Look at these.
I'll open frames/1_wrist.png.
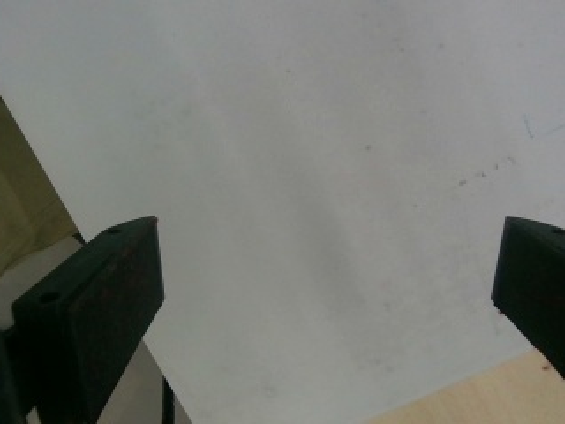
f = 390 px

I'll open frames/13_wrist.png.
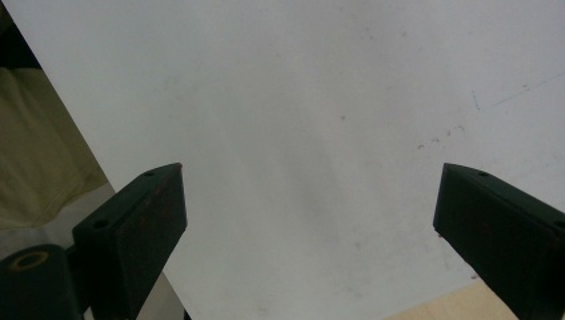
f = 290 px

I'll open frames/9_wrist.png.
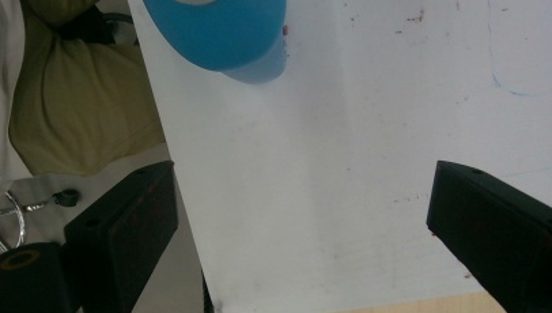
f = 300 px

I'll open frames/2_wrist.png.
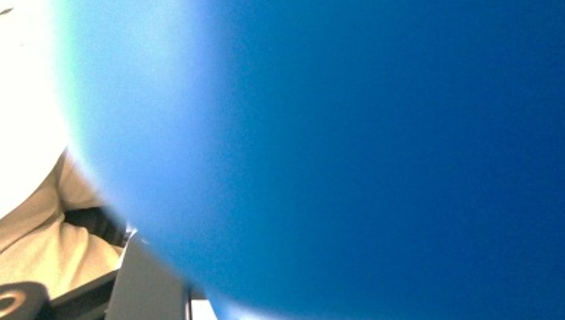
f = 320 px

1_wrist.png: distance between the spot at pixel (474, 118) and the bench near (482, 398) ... 7 in
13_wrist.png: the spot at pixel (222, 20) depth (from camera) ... 7 in
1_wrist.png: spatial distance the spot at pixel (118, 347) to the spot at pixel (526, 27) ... 9 in
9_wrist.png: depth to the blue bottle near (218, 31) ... 4 in
